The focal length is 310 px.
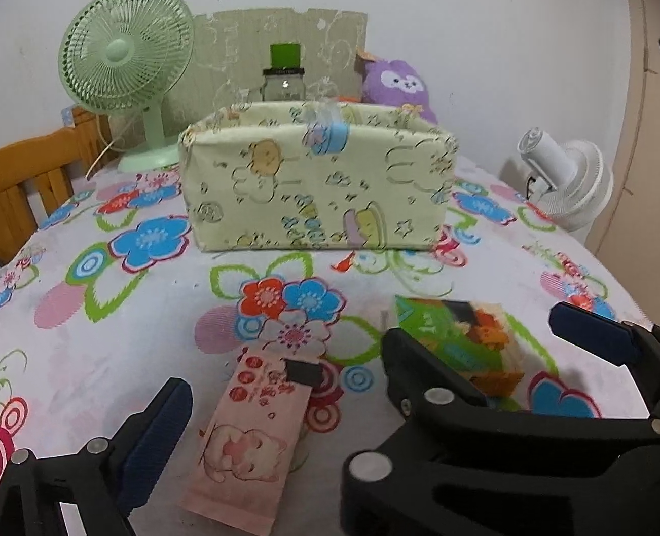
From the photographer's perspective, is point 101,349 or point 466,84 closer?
point 101,349

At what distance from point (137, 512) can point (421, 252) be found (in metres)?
0.261

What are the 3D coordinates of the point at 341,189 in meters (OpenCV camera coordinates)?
(0.008, -0.054, 0.211)

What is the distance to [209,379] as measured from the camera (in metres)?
0.148

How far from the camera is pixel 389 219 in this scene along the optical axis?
0.228 m

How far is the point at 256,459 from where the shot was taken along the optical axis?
10.9 centimetres

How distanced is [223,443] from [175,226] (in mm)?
224

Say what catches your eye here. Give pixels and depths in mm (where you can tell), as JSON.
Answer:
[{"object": "green desk fan", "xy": [129, 58], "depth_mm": 289}, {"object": "pink tissue pack", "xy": [251, 443], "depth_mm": 114}, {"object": "wooden headboard", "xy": [2, 189]}]

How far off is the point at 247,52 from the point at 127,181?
35.8cm

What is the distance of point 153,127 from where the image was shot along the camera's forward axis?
44.7 centimetres

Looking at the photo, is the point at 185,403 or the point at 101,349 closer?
the point at 185,403

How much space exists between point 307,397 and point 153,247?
198 mm

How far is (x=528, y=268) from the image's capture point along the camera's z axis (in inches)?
9.74

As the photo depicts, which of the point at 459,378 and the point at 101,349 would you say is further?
the point at 101,349

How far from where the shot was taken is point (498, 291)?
0.218m

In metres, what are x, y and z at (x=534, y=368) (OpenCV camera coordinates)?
(0.131, 0.060, 0.160)

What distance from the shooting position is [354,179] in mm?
207

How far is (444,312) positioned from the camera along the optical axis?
0.160 metres
